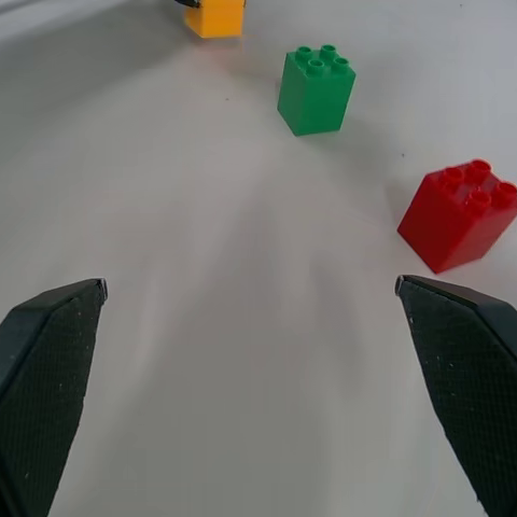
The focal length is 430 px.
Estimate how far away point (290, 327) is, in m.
0.18
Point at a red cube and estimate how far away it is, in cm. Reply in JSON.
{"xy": [463, 207], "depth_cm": 17.9}
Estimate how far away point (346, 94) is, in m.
0.25
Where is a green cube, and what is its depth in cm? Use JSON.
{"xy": [318, 83], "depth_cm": 23.6}
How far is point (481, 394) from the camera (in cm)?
7.0
